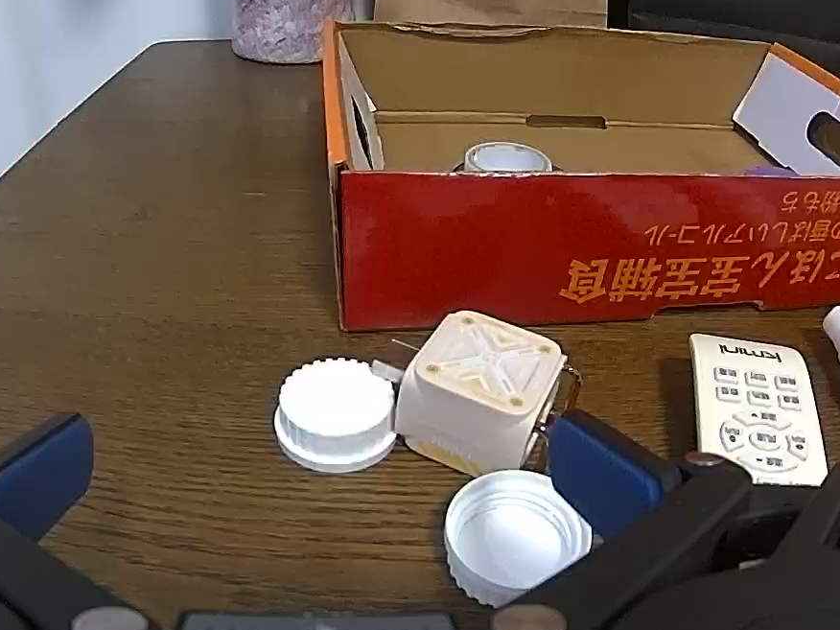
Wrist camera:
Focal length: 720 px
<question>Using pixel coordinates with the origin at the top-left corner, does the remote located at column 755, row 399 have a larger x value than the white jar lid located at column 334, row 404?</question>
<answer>yes</answer>
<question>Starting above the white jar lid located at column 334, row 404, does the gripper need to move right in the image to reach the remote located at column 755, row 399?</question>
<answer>yes</answer>
